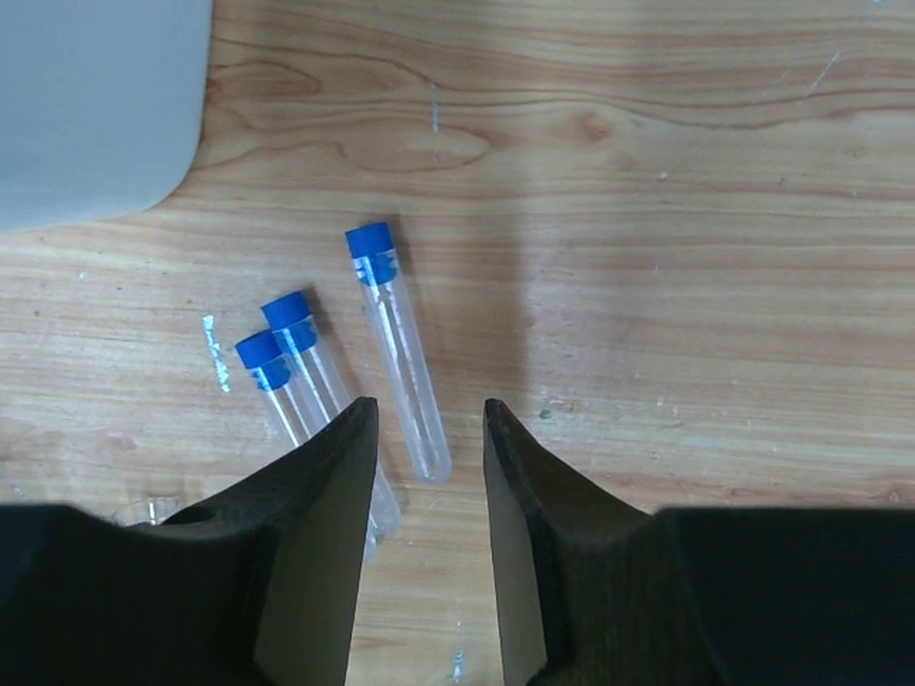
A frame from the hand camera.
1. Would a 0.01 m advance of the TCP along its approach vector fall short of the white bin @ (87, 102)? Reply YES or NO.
YES
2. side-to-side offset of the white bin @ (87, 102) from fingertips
Left 0.07 m
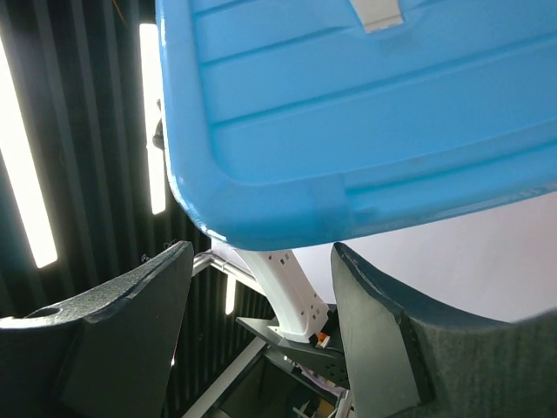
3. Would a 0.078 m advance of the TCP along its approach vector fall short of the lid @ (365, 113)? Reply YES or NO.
NO
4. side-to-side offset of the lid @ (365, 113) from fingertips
Right 0.04 m
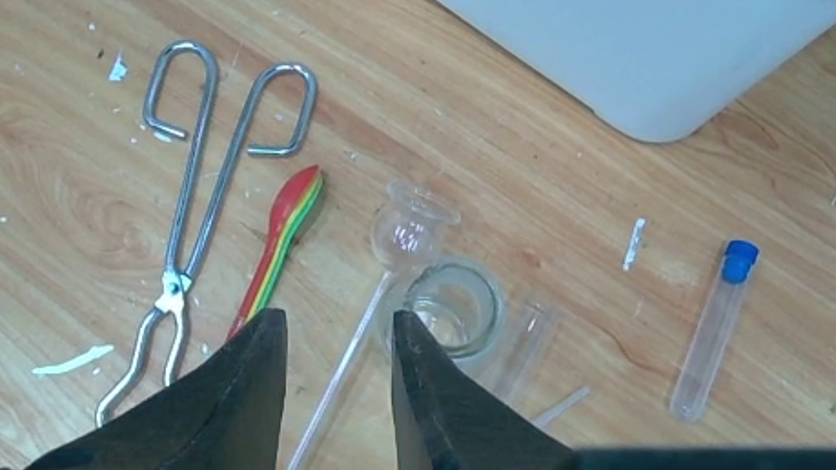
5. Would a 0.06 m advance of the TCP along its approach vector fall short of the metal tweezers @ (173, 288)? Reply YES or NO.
YES
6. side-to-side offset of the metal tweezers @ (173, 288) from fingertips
Left 0.08 m
